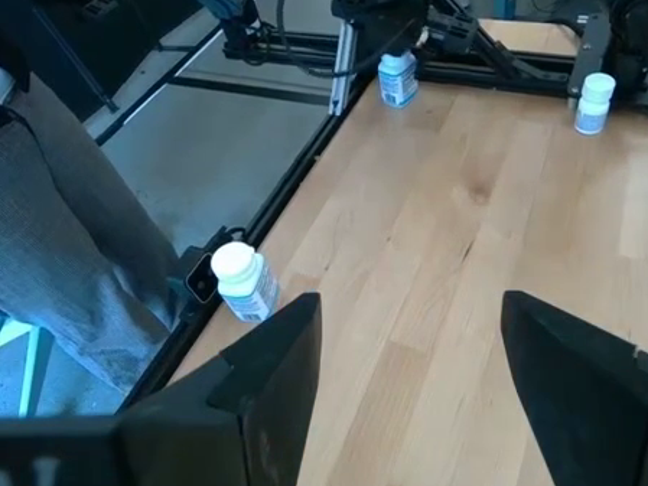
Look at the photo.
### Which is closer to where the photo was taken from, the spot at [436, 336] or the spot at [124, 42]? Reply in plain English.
Measured from the camera, the closer of the spot at [436, 336] and the spot at [124, 42] is the spot at [436, 336].

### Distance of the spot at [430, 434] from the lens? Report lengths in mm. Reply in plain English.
Looking through the camera, the spot at [430, 434] is about 390mm away.

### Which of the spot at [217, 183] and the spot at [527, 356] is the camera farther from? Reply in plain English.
As for the spot at [217, 183] and the spot at [527, 356], the farther away is the spot at [217, 183].

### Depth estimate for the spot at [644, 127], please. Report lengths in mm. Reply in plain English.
From the viewpoint of this photo, the spot at [644, 127] is 543mm away.

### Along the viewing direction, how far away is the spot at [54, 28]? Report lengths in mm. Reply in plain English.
The camera is separated from the spot at [54, 28] by 2331mm.

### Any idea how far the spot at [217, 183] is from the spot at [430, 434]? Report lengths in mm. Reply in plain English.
A straight line from the spot at [217, 183] to the spot at [430, 434] would be 1656mm long.

